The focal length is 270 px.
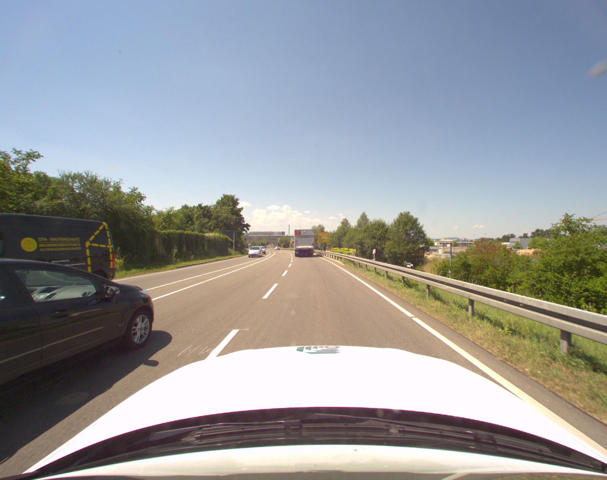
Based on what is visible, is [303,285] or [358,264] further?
[358,264]

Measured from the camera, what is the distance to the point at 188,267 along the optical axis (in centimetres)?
2105

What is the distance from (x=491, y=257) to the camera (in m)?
21.1

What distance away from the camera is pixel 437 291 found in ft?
23.4

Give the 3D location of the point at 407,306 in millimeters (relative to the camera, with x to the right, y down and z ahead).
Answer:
(2500, 1579, 6246)

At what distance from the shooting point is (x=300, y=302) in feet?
23.2

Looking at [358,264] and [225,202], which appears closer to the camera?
[358,264]

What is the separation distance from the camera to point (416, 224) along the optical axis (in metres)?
37.0

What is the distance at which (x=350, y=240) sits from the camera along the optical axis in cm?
5754

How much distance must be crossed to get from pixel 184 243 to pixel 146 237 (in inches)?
283

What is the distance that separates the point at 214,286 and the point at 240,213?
1800 inches

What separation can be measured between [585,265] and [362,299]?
14128 millimetres

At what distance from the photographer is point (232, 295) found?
27.6ft

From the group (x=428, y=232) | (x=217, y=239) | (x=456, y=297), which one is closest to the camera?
(x=456, y=297)

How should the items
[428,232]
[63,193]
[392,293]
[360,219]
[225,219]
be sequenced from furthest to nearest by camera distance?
[360,219] > [225,219] > [428,232] > [63,193] > [392,293]

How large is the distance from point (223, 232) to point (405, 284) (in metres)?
44.3

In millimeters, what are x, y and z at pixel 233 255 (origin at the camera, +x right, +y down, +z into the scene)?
(-10303, 2316, 39934)

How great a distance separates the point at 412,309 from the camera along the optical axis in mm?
6080

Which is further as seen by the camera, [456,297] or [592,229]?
[592,229]

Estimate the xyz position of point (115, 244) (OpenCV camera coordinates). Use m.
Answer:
(-7.38, 0.19, 10.84)

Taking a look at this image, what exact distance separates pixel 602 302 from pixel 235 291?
16.7 m

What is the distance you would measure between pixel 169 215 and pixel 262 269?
27.6m

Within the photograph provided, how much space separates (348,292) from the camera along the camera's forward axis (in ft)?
27.7
